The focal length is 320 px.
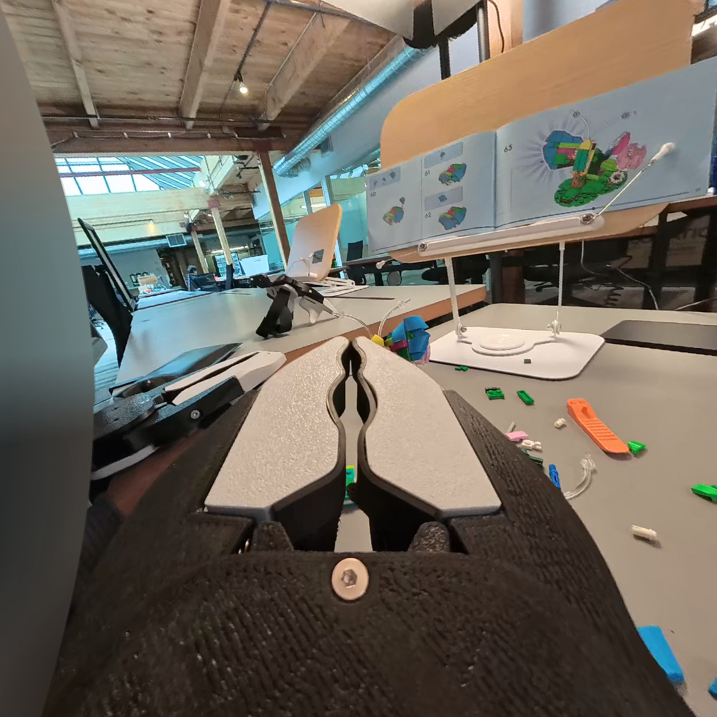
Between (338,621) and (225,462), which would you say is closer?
(338,621)

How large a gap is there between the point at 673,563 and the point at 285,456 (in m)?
0.223

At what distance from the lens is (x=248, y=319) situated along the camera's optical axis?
2.940ft

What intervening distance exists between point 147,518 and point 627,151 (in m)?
0.501

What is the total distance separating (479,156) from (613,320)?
1.114 feet

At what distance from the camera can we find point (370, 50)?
14.711 feet

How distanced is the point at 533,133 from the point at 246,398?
471 mm

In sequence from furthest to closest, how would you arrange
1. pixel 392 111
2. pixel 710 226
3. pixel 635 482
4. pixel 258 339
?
pixel 710 226
pixel 258 339
pixel 392 111
pixel 635 482

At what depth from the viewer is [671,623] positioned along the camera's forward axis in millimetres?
146

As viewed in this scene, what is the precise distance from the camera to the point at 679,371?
0.342 metres

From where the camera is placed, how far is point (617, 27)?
34.2cm

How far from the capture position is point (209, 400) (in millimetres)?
202

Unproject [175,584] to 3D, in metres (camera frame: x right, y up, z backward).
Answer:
(-0.029, -0.036, -0.049)

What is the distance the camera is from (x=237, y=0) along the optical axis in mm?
3189

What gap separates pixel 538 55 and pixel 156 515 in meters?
0.562

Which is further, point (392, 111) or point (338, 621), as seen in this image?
point (392, 111)

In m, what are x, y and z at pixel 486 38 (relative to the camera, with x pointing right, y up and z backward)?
(0.234, 0.588, -0.590)

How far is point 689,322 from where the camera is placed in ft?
1.508

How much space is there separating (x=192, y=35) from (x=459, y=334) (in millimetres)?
5129

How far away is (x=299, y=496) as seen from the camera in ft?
0.217

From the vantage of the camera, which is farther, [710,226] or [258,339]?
[710,226]

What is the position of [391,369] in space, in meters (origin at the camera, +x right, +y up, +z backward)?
(0.011, -0.004, -0.105)

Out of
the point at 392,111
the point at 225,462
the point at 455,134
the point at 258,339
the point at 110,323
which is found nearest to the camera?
the point at 225,462
